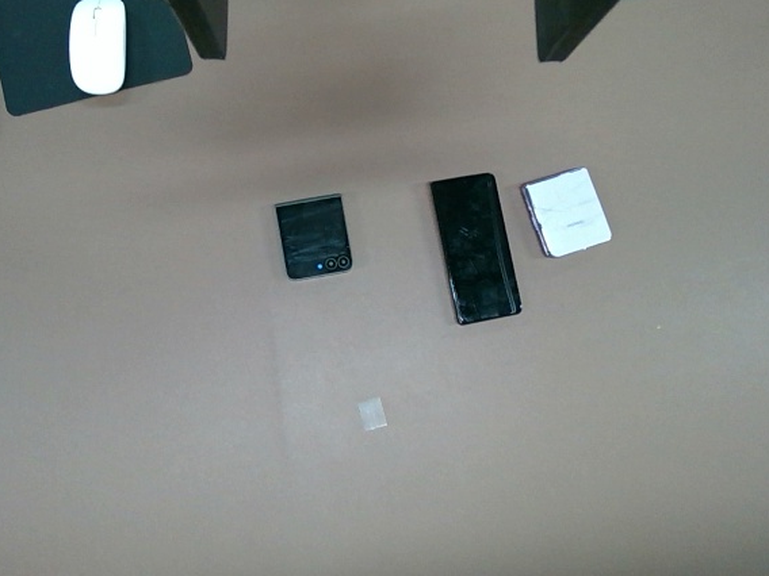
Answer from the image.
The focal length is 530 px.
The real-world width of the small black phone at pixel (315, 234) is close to 7 cm.
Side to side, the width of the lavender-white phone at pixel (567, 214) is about 8 cm.
